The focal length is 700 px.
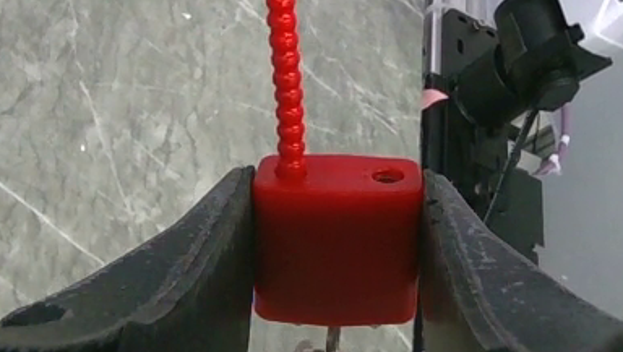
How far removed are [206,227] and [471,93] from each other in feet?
1.676

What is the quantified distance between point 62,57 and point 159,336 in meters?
0.425

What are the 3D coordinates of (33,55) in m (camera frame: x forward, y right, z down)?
(0.455, -0.176, -0.077)

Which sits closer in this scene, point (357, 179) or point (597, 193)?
point (357, 179)

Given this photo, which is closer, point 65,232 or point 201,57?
point 65,232

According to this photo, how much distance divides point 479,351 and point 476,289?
18mm

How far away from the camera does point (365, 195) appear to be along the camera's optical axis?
13.3 cm

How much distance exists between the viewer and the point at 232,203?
0.121 meters

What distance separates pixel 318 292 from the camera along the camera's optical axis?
138 mm

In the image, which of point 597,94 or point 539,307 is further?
point 597,94

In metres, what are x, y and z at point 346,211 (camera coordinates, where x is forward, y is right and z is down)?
(0.134, 0.007, 0.007)

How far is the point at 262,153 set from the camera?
0.509m

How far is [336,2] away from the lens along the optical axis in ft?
1.979

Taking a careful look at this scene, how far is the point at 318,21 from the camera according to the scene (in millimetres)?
584

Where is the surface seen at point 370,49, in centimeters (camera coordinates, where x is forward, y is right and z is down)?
(60.1, 5.2, -11.0)

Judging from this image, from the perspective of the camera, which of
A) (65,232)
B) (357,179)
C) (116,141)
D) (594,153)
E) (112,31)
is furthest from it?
(594,153)

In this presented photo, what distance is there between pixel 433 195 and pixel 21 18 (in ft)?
1.347

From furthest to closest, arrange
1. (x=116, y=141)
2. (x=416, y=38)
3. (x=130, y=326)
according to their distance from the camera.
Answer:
1. (x=416, y=38)
2. (x=116, y=141)
3. (x=130, y=326)

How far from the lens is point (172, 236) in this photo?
0.107 metres

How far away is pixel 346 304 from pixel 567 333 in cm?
7.3

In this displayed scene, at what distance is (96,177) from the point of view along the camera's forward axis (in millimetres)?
445

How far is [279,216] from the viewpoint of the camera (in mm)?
135

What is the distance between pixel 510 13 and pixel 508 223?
7.03 inches
